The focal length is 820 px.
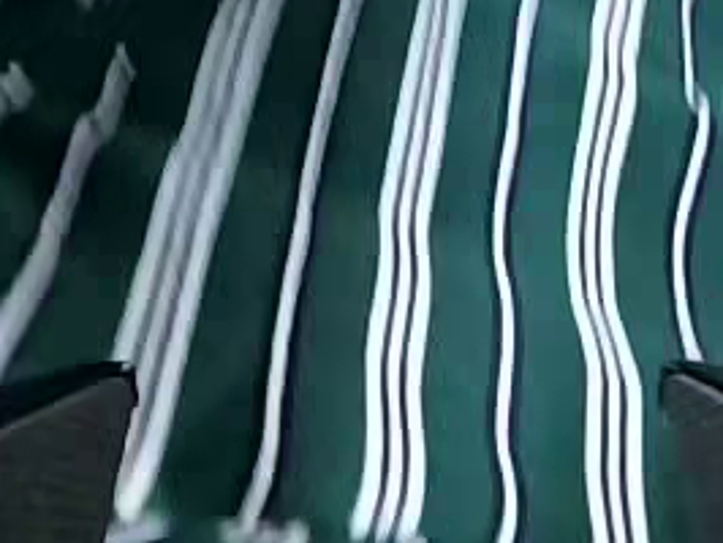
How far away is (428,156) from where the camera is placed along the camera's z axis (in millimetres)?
159

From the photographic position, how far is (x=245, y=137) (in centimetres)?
15.5

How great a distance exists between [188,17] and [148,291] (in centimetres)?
5.6

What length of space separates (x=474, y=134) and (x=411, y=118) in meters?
0.013

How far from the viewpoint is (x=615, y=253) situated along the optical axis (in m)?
0.157

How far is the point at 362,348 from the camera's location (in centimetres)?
14.4

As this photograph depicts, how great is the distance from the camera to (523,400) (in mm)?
143

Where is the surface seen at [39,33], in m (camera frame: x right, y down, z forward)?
(-0.059, -0.044, 0.158)

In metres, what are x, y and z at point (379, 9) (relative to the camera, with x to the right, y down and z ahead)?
(0.004, -0.052, 0.168)

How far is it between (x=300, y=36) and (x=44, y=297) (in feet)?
0.227

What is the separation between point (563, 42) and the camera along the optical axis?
17.0 centimetres

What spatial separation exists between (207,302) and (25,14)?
0.066 meters

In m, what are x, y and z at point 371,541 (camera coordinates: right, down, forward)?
(0.002, 0.044, 0.132)

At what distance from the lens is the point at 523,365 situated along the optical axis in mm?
146

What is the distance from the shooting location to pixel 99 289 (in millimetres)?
138

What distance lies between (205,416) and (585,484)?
65 mm

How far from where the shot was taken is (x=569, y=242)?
0.156 metres
